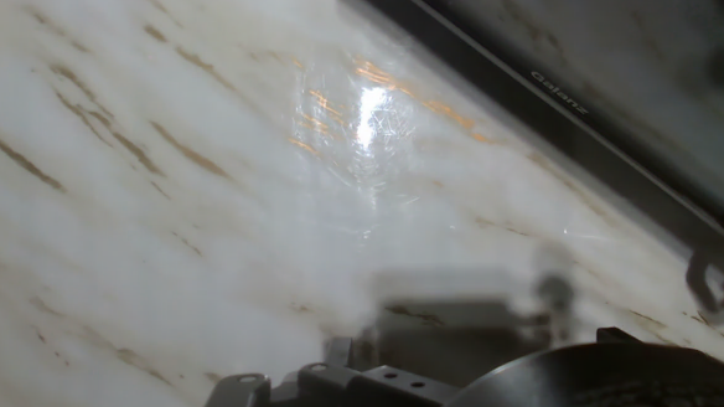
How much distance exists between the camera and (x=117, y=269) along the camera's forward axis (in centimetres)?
43.2

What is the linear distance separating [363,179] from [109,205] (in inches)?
7.64

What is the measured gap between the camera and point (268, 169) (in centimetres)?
42.9

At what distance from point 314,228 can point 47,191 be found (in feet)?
0.668

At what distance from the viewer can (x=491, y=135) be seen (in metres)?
0.425

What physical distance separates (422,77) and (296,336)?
220mm

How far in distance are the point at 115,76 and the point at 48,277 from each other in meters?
0.161

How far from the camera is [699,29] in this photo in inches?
16.53

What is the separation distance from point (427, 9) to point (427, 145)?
9.7 centimetres

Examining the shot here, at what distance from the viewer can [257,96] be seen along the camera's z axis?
16.86 inches

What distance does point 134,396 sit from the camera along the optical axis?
0.433m

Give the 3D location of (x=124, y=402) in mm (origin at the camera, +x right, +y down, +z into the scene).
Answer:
(-182, 152, 434)

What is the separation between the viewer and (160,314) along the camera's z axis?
1.418 feet

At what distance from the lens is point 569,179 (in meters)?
0.424

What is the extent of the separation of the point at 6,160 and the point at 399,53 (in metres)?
0.308

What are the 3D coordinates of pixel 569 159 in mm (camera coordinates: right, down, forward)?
(158, -33, 424)

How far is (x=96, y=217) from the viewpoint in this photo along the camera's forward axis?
1.417 feet

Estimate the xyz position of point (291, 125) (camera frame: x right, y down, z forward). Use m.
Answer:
(-0.053, -0.059, 0.428)
